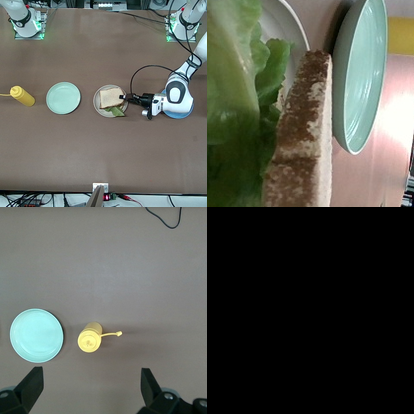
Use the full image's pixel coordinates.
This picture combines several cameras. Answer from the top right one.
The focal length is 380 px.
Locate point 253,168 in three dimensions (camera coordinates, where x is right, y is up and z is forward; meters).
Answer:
(-0.028, -0.032, 0.189)

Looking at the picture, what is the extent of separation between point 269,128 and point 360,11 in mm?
254

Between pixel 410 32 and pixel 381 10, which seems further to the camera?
pixel 410 32

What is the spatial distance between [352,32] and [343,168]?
8.91 inches

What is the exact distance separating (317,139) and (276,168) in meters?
0.02

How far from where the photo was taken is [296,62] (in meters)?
0.28

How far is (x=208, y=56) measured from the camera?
0.15 metres

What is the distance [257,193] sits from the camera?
7.72 inches

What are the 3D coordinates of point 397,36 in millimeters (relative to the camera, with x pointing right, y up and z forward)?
(146, 113, 632)

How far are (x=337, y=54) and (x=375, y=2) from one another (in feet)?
0.42

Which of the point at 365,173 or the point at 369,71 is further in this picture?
the point at 365,173

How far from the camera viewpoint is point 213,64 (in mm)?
152

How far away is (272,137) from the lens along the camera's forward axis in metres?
0.19

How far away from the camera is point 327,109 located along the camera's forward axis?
18.2cm

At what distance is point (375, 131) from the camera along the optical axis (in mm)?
726

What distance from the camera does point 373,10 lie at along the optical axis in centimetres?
50.0

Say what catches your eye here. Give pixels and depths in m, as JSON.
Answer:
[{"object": "top bread slice", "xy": [298, 183], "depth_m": 0.125}, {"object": "ruffled green lettuce leaf", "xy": [215, 146], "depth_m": 0.181}]
